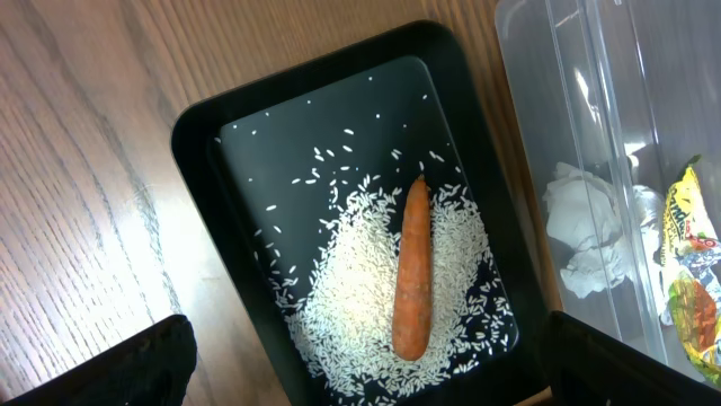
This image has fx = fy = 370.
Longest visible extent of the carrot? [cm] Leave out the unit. 13.2
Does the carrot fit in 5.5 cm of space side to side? Yes
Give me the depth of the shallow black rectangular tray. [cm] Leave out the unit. 28.9
